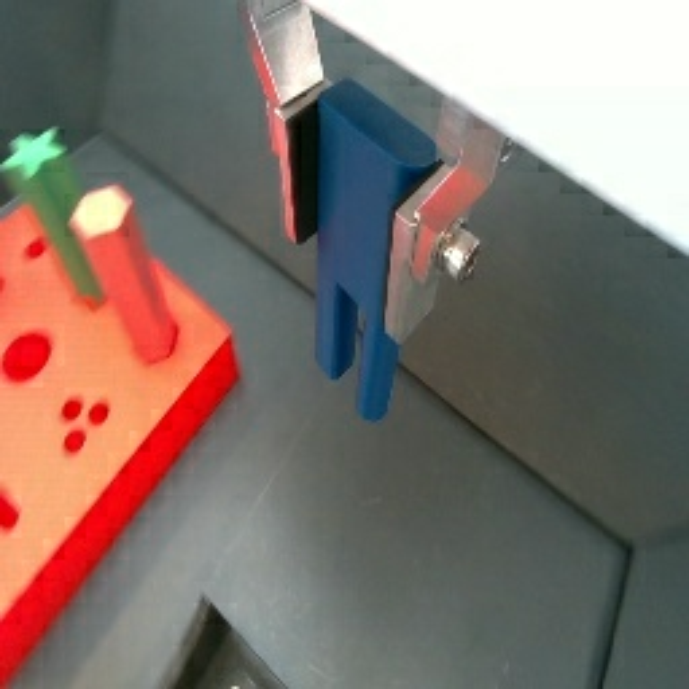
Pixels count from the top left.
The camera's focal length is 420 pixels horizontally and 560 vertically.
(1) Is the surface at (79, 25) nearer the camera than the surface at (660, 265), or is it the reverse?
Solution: the surface at (660, 265)
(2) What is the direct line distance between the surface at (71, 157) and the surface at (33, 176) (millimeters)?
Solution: about 275 mm
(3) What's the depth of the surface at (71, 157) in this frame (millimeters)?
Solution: about 492 mm
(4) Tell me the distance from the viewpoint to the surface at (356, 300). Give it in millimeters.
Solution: about 150 mm
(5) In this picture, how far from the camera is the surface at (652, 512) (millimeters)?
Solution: about 306 mm
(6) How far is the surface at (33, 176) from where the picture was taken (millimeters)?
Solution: about 261 mm
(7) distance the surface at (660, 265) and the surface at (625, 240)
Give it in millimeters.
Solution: about 25 mm
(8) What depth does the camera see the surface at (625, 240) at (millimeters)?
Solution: about 296 mm
